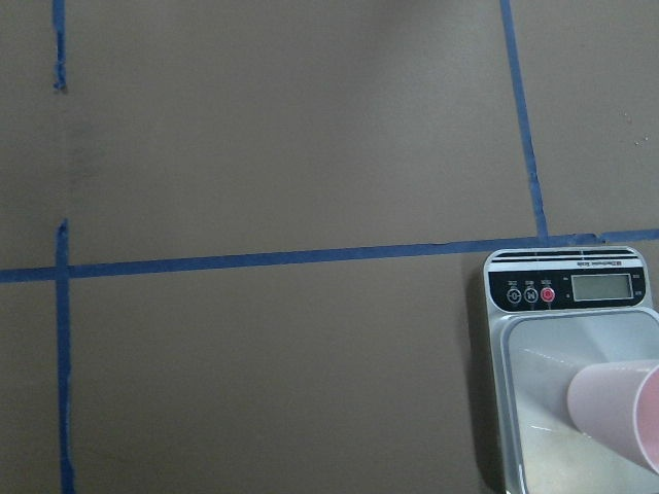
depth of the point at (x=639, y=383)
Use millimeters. 294 mm.
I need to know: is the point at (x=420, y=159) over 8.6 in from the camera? Yes.
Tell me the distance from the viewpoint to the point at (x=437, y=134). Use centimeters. 42.6 cm.
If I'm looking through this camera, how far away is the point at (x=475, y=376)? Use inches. 15.7 in.
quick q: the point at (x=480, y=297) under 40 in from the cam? Yes.
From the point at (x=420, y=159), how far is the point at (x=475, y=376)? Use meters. 0.191 m.
